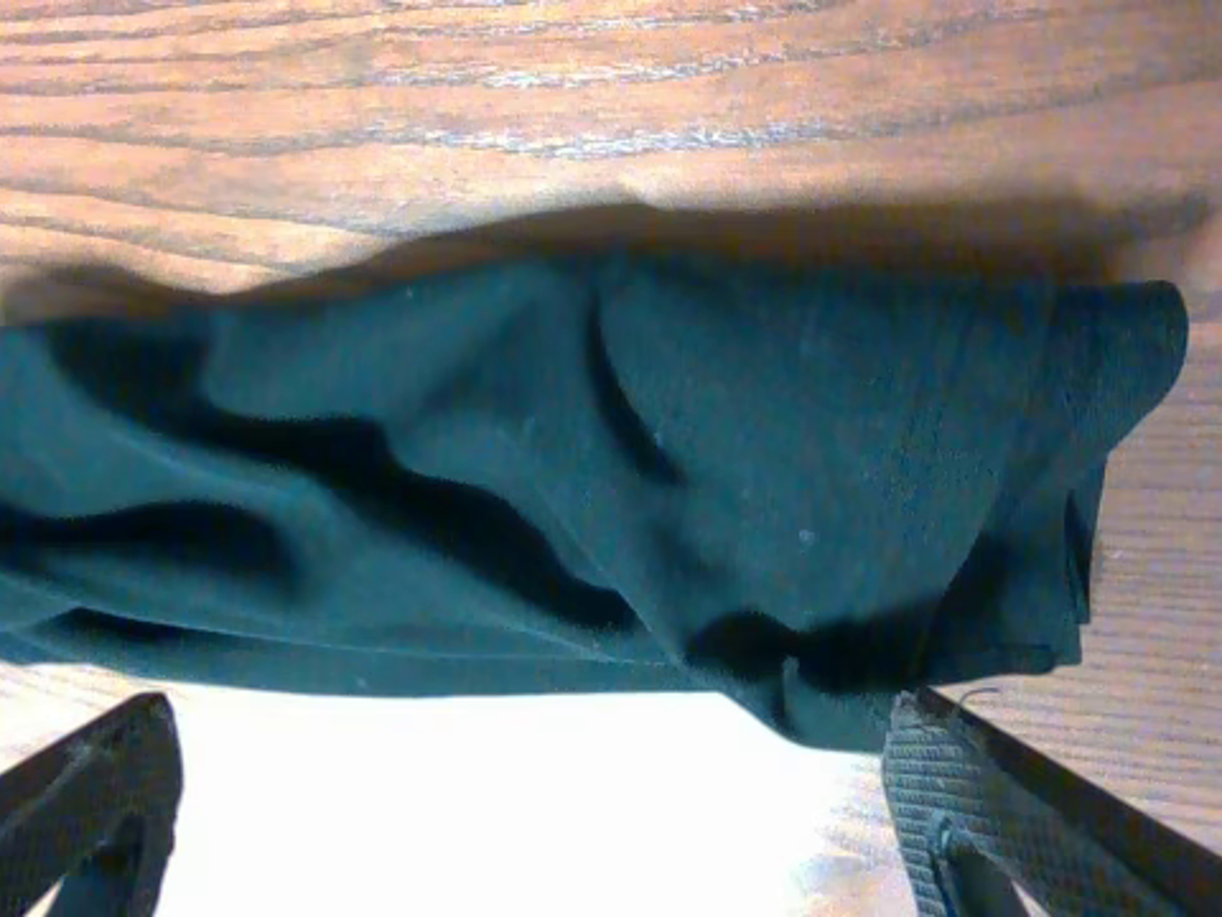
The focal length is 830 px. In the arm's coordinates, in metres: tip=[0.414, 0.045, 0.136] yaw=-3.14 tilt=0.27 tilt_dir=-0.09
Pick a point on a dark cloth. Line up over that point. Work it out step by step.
Dark cloth: at (617, 472)
Going straight down, the gripper lands at: (660, 416)
Gap right in the picture ≈ -0.009 m
Gap up in the picture ≈ -0.013 m
Picture right, in the arm's axes = (cos(yaw), sin(yaw)) = (cos(-3.14), sin(-3.14)) = (-1.000, -0.002)
Picture up, in the arm's axes = (-sin(yaw), cos(yaw)) = (0.002, -1.000)
Move = gap right × picture right + gap up × picture up = -0.009 × (-1.000, -0.002) + (-0.013) × (0.002, -1.000) = (0.009, 0.013) m
Goal = tip + move = (0.414, 0.045) + (0.009, 0.013) = (0.423, 0.058) m
Distance to move = √(0.009² + 0.013²) = 0.016 m
Lined up before moving (within 0.02 m)? 0.016 < 0.02, so yes
